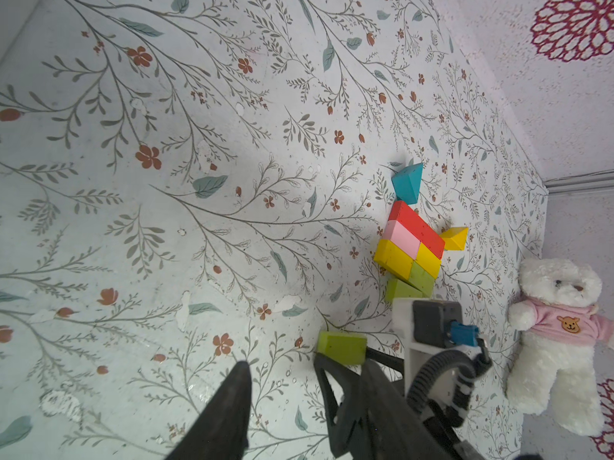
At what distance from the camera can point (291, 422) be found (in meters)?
0.269

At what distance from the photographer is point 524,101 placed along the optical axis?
0.569 metres

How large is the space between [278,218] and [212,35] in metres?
0.169

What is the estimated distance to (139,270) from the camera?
20.1cm

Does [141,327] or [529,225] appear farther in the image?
[529,225]

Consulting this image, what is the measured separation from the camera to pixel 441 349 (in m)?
0.189

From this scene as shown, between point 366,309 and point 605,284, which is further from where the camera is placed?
point 605,284

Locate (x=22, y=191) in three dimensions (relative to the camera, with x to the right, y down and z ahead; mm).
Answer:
(-185, -23, 169)

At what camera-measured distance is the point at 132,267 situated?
0.199 m

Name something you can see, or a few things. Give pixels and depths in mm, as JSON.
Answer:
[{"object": "loose lime-green block", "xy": [341, 347], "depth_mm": 286}, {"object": "pink block", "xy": [410, 250], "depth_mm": 362}]

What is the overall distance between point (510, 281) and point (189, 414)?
2.172 ft

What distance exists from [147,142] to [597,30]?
689 millimetres

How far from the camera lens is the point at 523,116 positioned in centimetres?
60.2

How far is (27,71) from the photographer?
17.2 centimetres

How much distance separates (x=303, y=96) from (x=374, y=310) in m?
0.261

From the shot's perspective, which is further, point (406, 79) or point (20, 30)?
point (406, 79)

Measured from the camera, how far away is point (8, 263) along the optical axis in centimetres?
16.5

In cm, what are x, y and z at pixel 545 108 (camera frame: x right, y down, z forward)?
(53.5, -25.5, 56.8)
